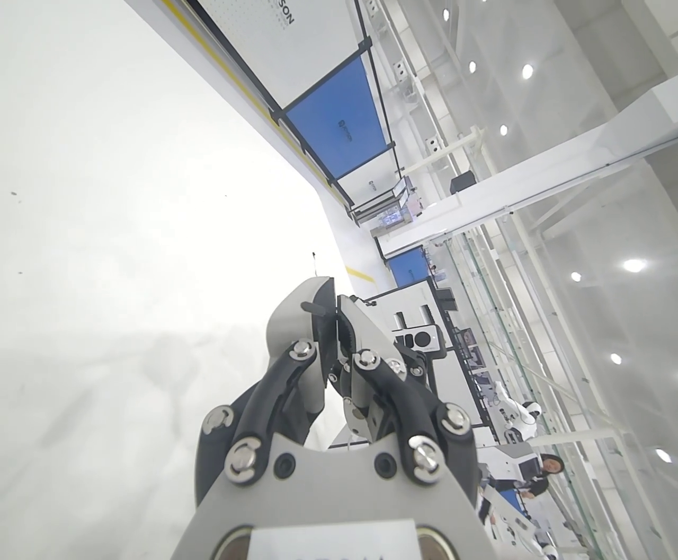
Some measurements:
Tell me how far into the scene the point at (110, 495) sits, measured from the camera. (in m) Answer: Around 0.13 m.
Tell me how far into the scene the point at (82, 433) sits, measured from the camera. (in m) Answer: Around 0.13 m.
Tell me how far into the scene the point at (544, 51) sits, measured from the camera. (in m) Answer: Around 2.37 m.
Tell me how far into the scene the point at (387, 17) sits, measured from the camera. (in m) Answer: Around 3.41 m.
Tell me how far into the scene the point at (490, 132) sits, measured from the camera. (in m) Answer: Around 3.61 m.
Tell me how far into the scene the point at (461, 215) sits, measured from the camera. (in m) Answer: Around 2.93 m.
Work out how far the point at (424, 158) is from the camera's viewpoint. (in m) Answer: Around 3.93 m.
